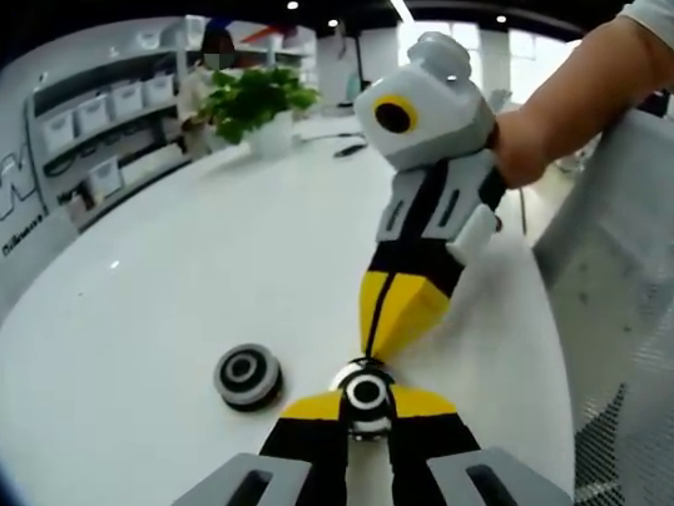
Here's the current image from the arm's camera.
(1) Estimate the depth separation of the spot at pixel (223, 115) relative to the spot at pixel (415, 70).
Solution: about 51.7 centimetres
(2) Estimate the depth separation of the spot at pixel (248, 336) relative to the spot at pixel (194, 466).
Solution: about 8.5 centimetres
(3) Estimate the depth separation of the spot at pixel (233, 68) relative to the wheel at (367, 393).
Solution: about 241.4 centimetres
